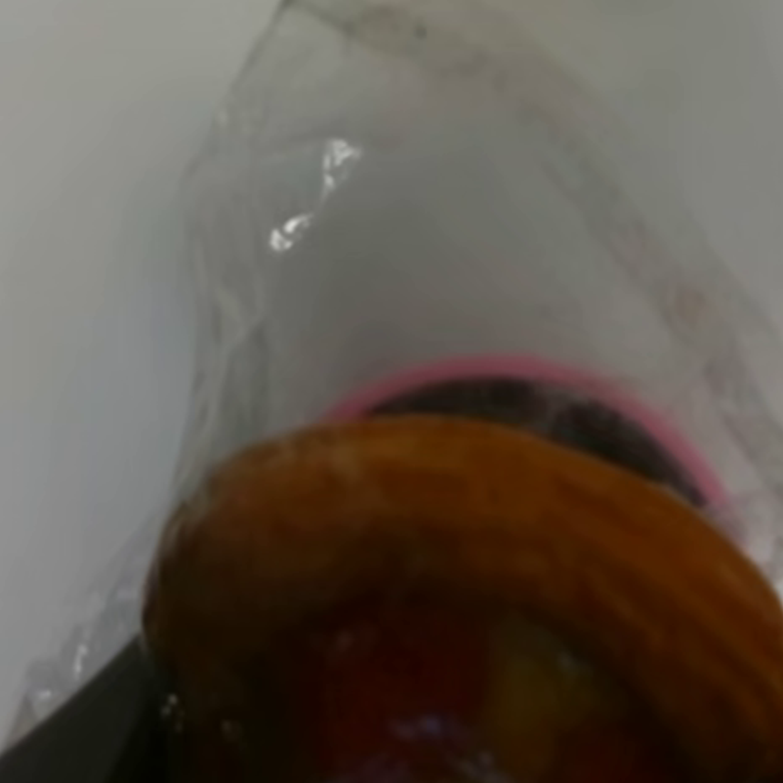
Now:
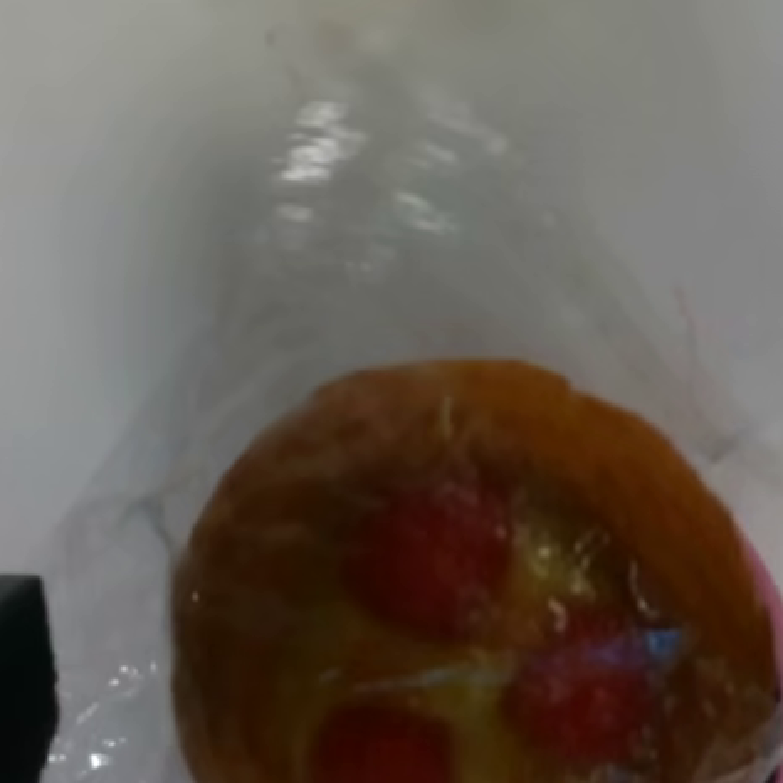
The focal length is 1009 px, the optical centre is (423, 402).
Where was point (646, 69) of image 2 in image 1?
[693, 80]
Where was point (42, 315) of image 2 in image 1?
[95, 196]
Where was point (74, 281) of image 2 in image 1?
[132, 170]
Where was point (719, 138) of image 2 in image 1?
[748, 156]
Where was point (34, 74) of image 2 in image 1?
out of view
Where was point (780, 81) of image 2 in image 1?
out of view
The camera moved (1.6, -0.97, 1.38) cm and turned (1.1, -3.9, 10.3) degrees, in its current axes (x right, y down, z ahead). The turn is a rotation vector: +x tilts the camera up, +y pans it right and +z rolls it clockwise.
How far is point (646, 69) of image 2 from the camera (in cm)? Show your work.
In image 1: (693, 80)
Lens distortion: small
Without the rotation = (693, 80) rotated by (-1.1, 3.9, -10.3) degrees = (704, 46)
Parallax in x = 704 - 646 = 58 px
Pixels from centre = 704 - 423 = 281 px
Depth = (focal length * move right - pixels from centre * move ahead) / parallax = (1009 * 1.6 - 281 * 1.38) / 58 = (1614.4 - 387.78) / 58 = 1226.62 / 58 = 21.1 cm
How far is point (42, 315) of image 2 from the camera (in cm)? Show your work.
In image 1: (95, 196)
Lens distortion: small
Without the rotation = (95, 196) rotated by (-1.1, 3.9, -10.3) degrees = (141, 274)
Parallax in x = 141 - 42 = 99 px
Pixels from centre = 141 - 423 = -282 px
Depth = (focal length * move right - pixels from centre * move ahead) / parallax = (1009 * 1.6 - (-282) * 1.38) / 99 = (1614.4 - (-389.16)) / 99 = 2003.56 / 99 = 20.2 cm
